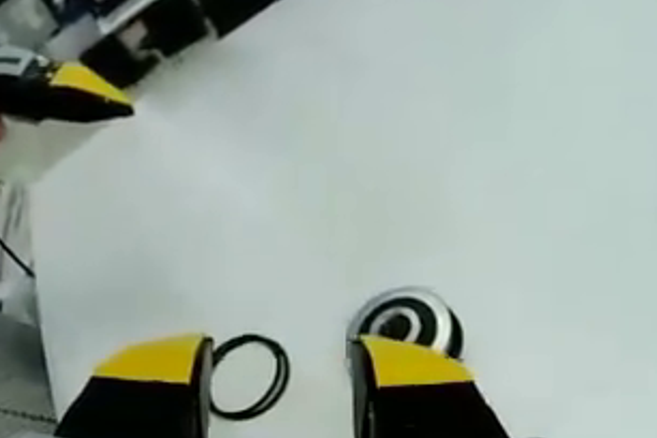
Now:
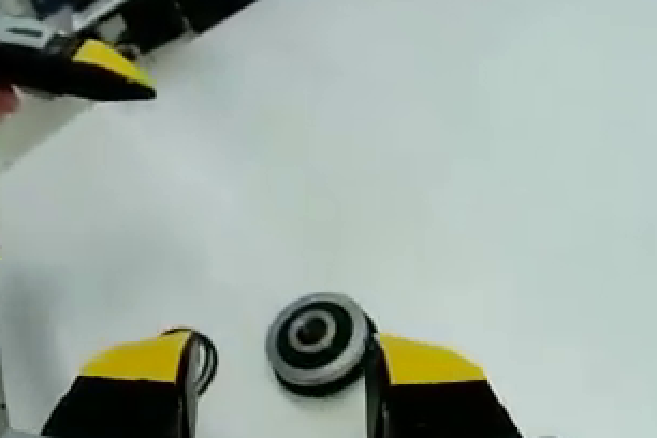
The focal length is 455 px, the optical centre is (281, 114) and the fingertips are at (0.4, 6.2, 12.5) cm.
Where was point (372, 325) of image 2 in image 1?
[453, 317]
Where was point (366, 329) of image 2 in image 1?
[449, 322]
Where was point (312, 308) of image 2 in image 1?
[393, 304]
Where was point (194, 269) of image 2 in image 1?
[222, 272]
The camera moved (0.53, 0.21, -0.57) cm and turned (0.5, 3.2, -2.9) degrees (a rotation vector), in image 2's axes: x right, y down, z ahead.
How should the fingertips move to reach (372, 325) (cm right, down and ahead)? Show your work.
Same point in image 1: (453, 317)
Lens distortion: too large to triangulate
Estimated depth ≈ 17.3 cm
Right of the camera ≈ 3.8 cm
Down from the camera ≈ 8.8 cm
Offset = (right, down, depth) - fingertips = (3.8, 8.8, 17.3) - (0.4, 6.2, 12.5) = (3.4, 2.6, 4.8) cm
Between the fingers? no
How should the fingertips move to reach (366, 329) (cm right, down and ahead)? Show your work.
Same point in image 1: (449, 322)
Lens distortion: too large to triangulate
Estimated depth ≈ 15.8 cm
Right of the camera ≈ 3.2 cm
Down from the camera ≈ 8.2 cm
Offset = (right, down, depth) - fingertips = (3.2, 8.2, 15.8) - (0.4, 6.2, 12.5) = (2.8, 2.0, 3.3) cm
Between the fingers? no
